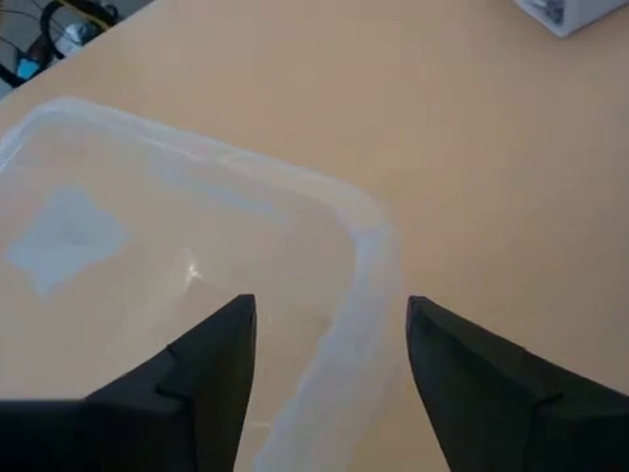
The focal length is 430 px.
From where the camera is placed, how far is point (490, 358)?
0.072 metres

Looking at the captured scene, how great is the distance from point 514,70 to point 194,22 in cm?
37.6

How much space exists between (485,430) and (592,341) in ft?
0.606

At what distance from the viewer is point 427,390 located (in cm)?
9.5

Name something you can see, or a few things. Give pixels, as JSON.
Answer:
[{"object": "clear plastic lid", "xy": [138, 262]}]

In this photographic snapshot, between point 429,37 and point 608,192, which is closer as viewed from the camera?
point 608,192

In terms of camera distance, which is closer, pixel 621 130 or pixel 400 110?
pixel 621 130

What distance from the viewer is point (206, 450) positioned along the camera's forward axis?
63 mm

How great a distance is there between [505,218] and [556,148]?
0.189 feet

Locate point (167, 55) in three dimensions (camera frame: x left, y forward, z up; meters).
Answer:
(0.175, 0.494, 0.213)

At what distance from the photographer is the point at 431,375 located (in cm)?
9.2

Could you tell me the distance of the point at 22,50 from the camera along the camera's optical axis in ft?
6.510

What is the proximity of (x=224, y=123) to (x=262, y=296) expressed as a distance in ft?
0.614

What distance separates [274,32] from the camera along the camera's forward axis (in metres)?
0.438

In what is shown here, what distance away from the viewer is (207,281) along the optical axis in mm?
312

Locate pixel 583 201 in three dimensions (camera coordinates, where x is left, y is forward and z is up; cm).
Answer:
(-15.6, 25.2, 2.0)

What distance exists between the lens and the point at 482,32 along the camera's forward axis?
337mm

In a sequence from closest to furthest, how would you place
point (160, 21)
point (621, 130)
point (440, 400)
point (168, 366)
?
1. point (168, 366)
2. point (440, 400)
3. point (621, 130)
4. point (160, 21)
